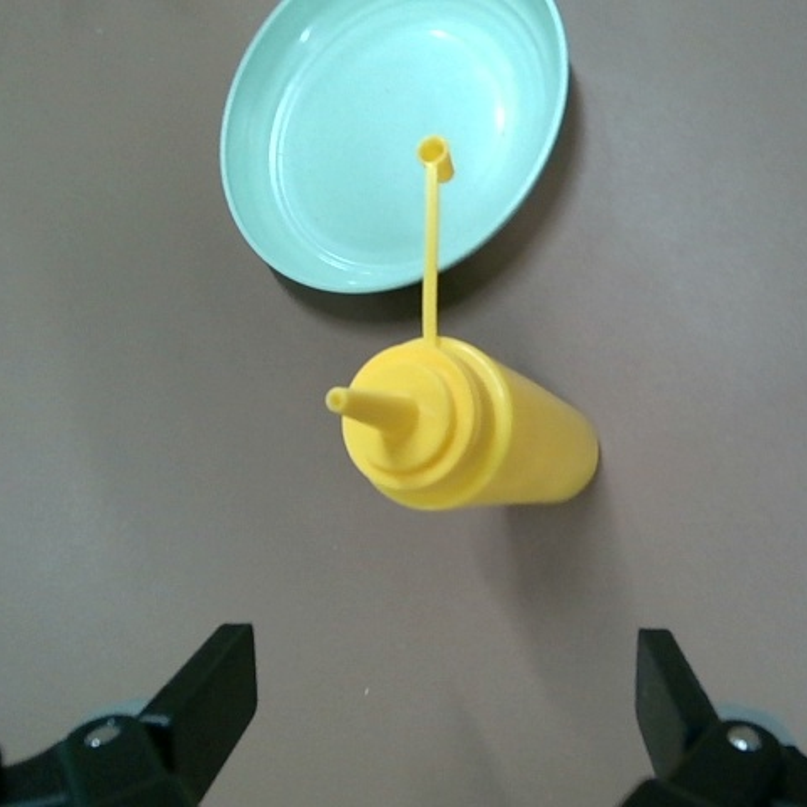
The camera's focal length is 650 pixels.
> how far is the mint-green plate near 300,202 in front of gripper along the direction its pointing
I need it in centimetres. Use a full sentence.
Along where the gripper points, the separation between its tips and the mint-green plate near 300,202 is 22.0 cm.
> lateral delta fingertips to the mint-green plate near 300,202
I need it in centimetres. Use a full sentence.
Measured left/right from the fingertips, the mint-green plate near 300,202 sits 9.6 cm left.
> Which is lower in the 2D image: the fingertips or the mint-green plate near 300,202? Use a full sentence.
In the 2D image, the fingertips appear lower than the mint-green plate near 300,202.
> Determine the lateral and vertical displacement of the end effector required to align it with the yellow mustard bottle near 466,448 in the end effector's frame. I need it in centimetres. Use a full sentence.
Depth aside, aligning with the yellow mustard bottle near 466,448 needs a move of 0.4 cm right and 5.0 cm up.
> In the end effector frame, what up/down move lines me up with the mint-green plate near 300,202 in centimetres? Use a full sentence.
Seen from the wrist camera, the mint-green plate near 300,202 sits off the gripper axis vertically, at 15.0 cm up.
